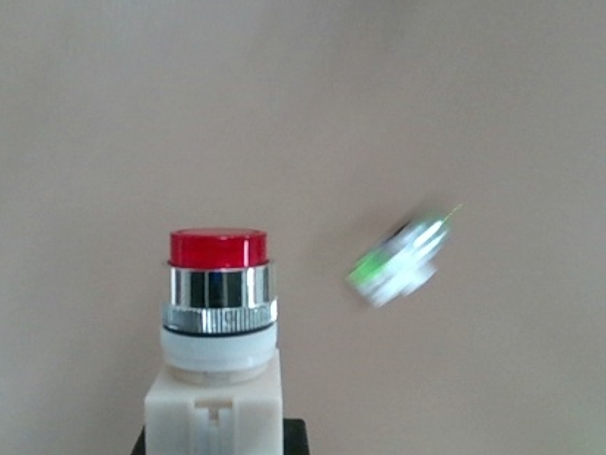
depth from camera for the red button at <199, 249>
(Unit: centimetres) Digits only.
12.7
